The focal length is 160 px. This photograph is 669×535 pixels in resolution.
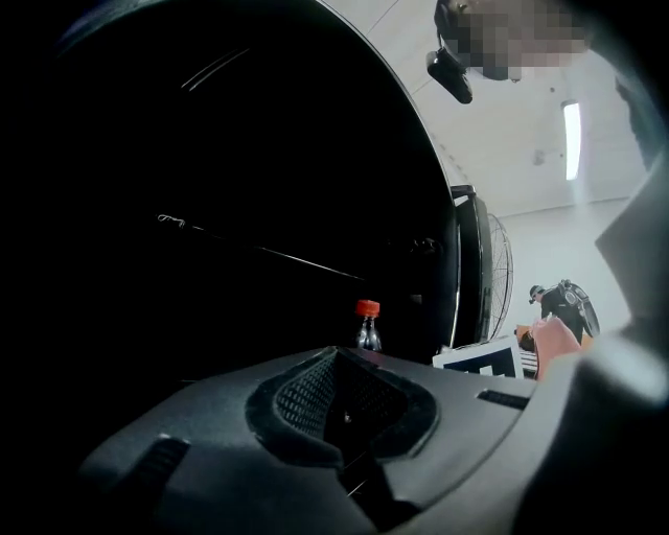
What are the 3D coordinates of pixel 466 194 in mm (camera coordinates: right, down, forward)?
(230, -128, 213)

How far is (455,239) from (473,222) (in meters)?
0.047

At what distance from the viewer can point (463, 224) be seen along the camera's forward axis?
0.223 meters

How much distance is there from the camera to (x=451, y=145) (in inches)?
60.17

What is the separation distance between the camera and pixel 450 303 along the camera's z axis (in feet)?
0.701

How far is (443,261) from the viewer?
0.741 ft

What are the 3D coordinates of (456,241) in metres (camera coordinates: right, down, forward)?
(0.202, -0.044, 0.223)

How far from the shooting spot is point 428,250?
237mm

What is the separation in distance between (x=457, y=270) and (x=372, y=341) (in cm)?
18.2

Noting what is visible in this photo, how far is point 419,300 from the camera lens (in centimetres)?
23.9

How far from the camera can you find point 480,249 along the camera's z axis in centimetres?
19.8

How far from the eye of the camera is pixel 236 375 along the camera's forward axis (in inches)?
2.77
